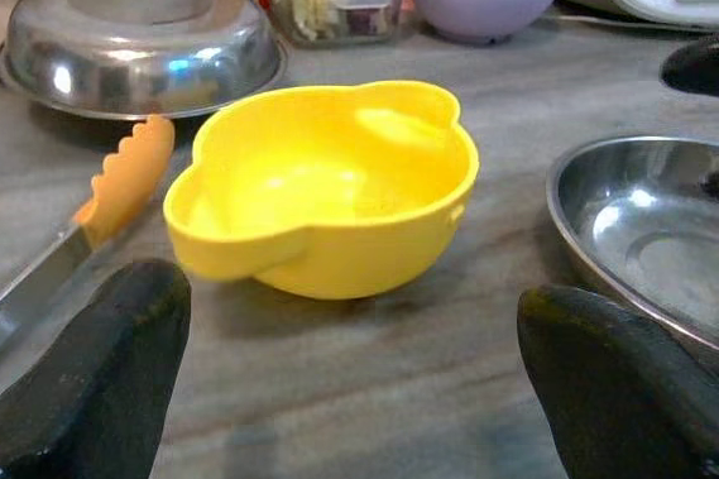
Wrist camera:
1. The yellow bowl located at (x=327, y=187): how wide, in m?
I'd put it at 0.102 m.
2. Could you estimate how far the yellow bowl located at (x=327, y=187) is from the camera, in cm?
Approximately 23.8 cm.
